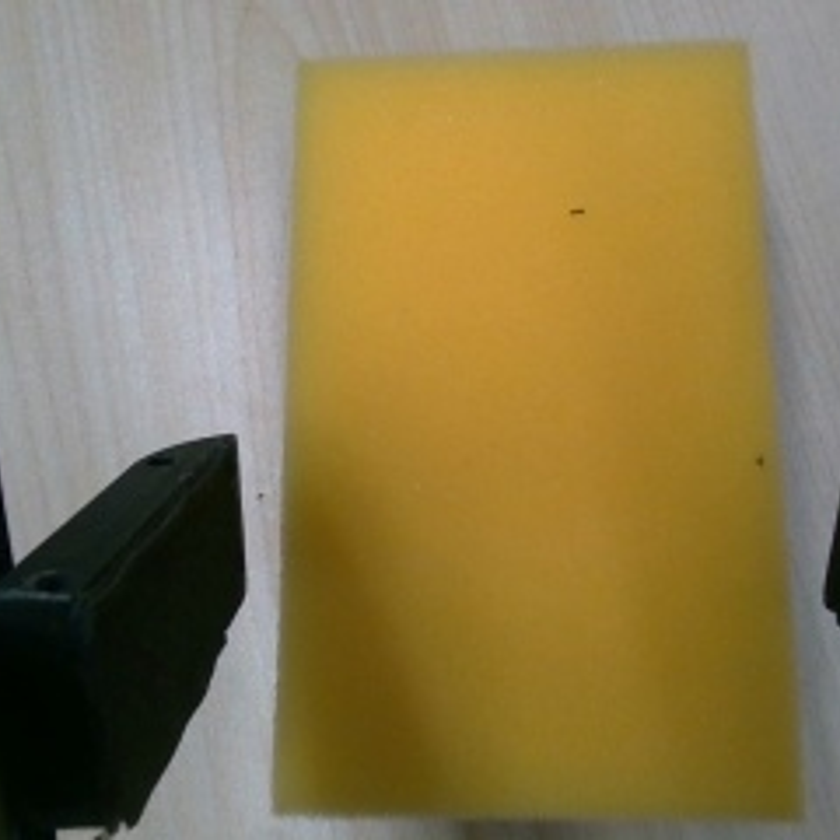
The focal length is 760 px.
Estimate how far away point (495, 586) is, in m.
0.103
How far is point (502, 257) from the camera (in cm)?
11.1
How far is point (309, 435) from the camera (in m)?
0.109
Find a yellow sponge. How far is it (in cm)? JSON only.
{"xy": [537, 628], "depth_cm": 10.2}
